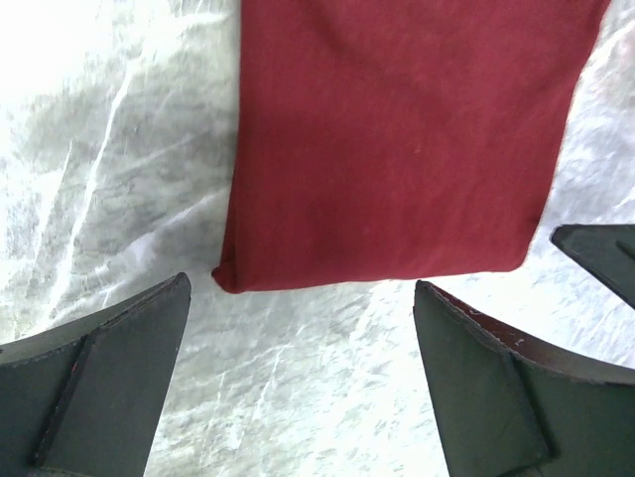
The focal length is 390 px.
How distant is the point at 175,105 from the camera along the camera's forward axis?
0.542 feet

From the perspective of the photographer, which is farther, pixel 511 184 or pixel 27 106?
pixel 511 184

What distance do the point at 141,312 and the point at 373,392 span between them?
0.227 metres

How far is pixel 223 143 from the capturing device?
0.592 ft

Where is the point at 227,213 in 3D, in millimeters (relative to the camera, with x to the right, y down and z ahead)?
(-44, -14, 192)

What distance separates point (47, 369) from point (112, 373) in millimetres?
24

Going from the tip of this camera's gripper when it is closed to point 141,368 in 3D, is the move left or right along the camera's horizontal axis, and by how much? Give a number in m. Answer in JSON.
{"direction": "left", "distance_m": 0.044}

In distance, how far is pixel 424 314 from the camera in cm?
13.3

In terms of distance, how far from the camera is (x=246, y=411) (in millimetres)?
236

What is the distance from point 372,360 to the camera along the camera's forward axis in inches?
11.08

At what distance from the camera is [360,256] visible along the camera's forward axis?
22.6 centimetres

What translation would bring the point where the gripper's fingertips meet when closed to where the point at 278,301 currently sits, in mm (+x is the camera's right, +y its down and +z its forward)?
(-16, 17, 74)

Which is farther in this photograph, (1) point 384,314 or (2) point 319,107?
(1) point 384,314

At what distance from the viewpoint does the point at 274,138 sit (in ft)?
0.609

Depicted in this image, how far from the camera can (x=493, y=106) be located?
9.94 inches

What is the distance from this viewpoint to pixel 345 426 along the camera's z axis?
28.8 cm

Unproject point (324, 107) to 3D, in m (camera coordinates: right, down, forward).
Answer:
(0.004, -0.067, 0.196)

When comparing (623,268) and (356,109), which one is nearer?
(356,109)

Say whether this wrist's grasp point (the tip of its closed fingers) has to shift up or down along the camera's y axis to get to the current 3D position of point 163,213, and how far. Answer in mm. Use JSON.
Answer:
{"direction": "up", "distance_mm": 30}

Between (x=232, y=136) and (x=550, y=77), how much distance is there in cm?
22.0

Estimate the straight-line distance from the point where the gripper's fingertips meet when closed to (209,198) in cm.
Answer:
6.9

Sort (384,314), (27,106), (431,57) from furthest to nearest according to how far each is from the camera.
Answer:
(384,314) > (431,57) > (27,106)

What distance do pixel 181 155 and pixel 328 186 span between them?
7.7cm

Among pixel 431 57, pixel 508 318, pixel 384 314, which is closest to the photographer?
pixel 431 57

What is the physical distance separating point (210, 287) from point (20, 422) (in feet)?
0.438

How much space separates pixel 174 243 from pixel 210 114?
6.2 centimetres

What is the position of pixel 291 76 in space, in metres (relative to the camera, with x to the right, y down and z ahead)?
(-0.012, -0.078, 0.182)
